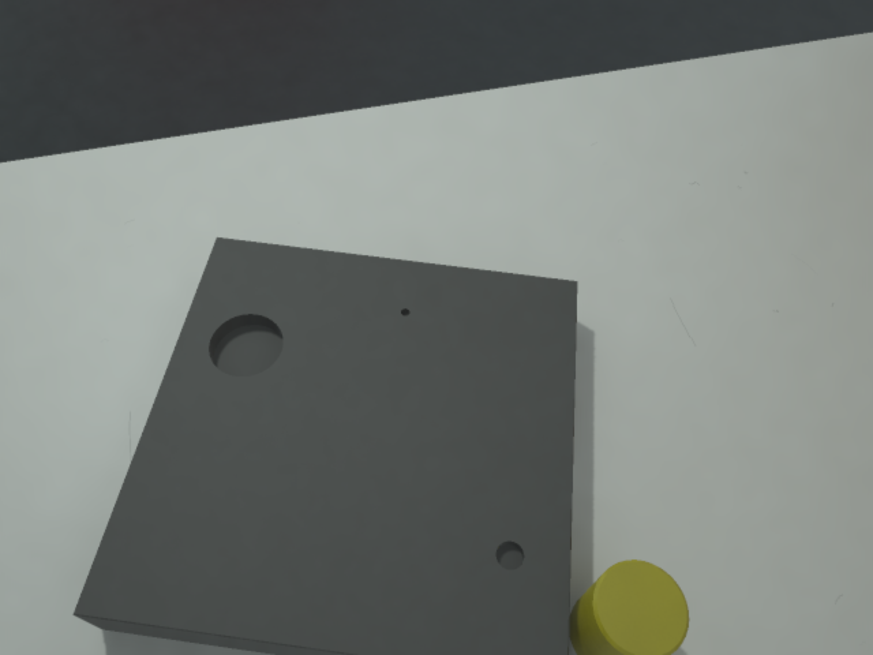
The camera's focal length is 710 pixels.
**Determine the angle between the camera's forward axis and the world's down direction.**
~33°

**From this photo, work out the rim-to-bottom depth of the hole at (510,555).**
~0.5 centimetres

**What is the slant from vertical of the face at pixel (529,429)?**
~90°

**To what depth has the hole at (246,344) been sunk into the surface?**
~1.0 centimetres

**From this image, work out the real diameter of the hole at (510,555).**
~1.1 centimetres

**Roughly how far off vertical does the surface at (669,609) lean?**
~90°

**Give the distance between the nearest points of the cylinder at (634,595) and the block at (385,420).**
~0.5 centimetres

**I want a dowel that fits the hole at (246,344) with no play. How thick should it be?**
~3.4 centimetres

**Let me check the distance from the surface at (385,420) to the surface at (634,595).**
~12.3 centimetres

